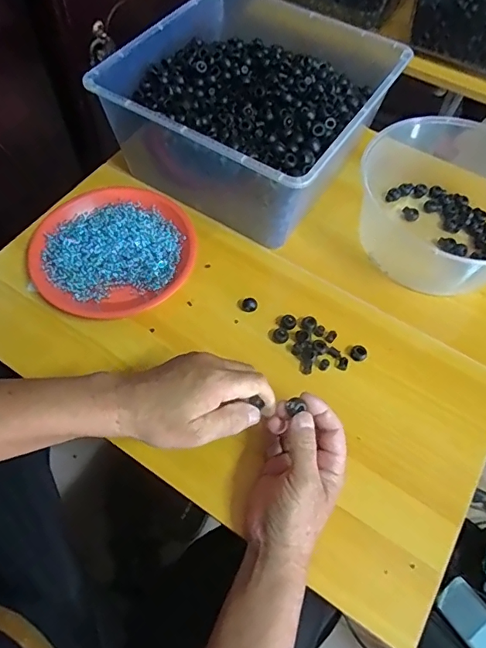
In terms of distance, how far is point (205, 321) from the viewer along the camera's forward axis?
540 mm

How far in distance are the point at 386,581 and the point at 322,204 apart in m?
0.442

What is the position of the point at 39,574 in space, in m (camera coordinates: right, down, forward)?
(-0.195, 0.240, 0.439)

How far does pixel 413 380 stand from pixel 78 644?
0.419m

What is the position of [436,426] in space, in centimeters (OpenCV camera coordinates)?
(20.2, 10.8, 49.0)

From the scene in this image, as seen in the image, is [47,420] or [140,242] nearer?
[47,420]

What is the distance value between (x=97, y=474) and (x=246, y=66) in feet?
2.548

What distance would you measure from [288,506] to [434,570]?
0.166 meters

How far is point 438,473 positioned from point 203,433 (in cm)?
25.3

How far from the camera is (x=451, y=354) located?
1.728 ft

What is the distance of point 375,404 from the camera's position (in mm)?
499

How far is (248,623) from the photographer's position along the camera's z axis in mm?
358

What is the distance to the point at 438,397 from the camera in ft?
1.654

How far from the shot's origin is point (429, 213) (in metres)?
0.642

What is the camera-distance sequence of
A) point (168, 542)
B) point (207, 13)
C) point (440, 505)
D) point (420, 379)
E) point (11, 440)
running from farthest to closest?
point (168, 542) > point (207, 13) > point (420, 379) > point (440, 505) > point (11, 440)

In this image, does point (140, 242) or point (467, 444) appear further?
point (140, 242)

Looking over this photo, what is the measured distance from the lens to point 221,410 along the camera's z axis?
386mm

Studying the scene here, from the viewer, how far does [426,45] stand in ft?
2.717

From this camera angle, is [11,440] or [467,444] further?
[467,444]

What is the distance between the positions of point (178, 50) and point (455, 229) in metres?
0.455

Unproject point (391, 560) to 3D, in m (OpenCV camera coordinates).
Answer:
(0.135, 0.216, 0.429)

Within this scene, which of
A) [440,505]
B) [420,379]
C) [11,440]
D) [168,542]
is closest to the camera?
[11,440]

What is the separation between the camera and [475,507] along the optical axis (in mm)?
726
